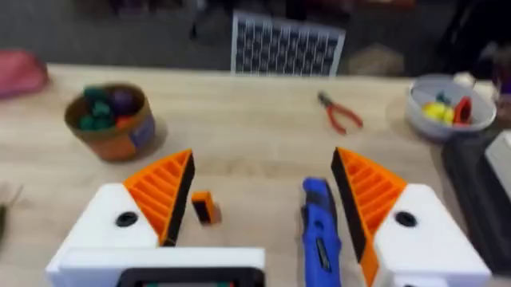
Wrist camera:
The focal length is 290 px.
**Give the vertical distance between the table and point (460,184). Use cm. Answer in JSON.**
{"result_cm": 3.0}

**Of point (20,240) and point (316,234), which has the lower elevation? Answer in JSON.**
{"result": "point (20,240)"}

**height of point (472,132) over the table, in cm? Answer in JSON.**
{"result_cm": 6.0}

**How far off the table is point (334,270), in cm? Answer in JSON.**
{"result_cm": 3.8}

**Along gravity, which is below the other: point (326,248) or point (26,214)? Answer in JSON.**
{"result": "point (26,214)"}

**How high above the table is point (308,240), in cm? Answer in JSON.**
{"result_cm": 3.6}

